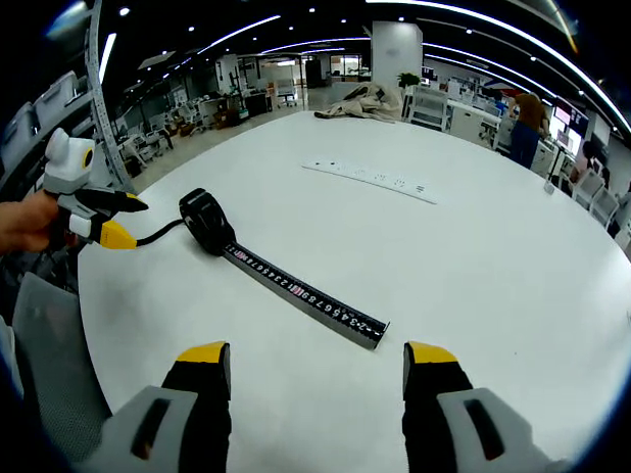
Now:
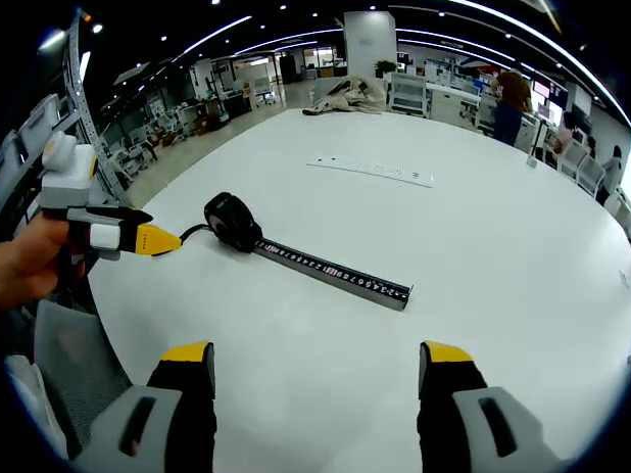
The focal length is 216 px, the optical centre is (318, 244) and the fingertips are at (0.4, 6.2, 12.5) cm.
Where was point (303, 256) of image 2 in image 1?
[270, 268]
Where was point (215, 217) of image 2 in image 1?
[187, 213]
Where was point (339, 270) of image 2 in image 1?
[306, 290]
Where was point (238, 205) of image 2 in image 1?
[210, 203]
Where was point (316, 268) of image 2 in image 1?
[281, 284]
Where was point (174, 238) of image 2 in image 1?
[130, 238]
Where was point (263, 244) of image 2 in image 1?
[234, 249]
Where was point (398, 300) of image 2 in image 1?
[368, 337]
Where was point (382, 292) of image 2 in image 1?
[351, 325]
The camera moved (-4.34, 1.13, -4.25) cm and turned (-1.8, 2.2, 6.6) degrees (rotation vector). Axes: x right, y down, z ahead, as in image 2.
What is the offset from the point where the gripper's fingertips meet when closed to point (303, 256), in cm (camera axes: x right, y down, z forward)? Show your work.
Match in image 1: (270, 268)
Lens distortion: small
Corrected for the turn = (270, 268) rotated by (1.8, -2.2, -6.6) degrees = (264, 267)
Disparity in x = 264 - 303 = -39 px
Pixels from centre = 264 - 318 = -54 px
Depth = (focal length * move right - pixels from centre * move ahead) / disparity = (216 * (-4.34) - (-54) * (-4.25)) / (-39) = (-937.44 - 229.5) / (-39) = -1166.94 / (-39) = 29.9 cm
Right of the camera = (x - centre x) * depth / focal length = (303 - 318) * 29.9 / 216 = -2.1 cm
Down from the camera = (y - centre y) * depth / focal length = (256 - 244) * 29.9 / 216 = 1.7 cm
Offset = (right, down, depth) - fingertips = (-2.1, 1.7, 29.9) - (0.4, 6.2, 12.5) = (-2.5, -4.5, 17.4) cm
Is that point where the fingertips would close? no
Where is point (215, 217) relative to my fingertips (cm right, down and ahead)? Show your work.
Match in image 1: (187, 213)
Lens distortion: too large to triangulate
Depth ≈ 29.0 cm
Right of the camera ≈ -15.1 cm
Down from the camera ≈ -4.0 cm
Offset = (right, down, depth) - fingertips = (-15.1, -4.0, 29.0) - (0.4, 6.2, 12.5) = (-15.5, -10.2, 16.5) cm
Is that point where the fingertips would close? no
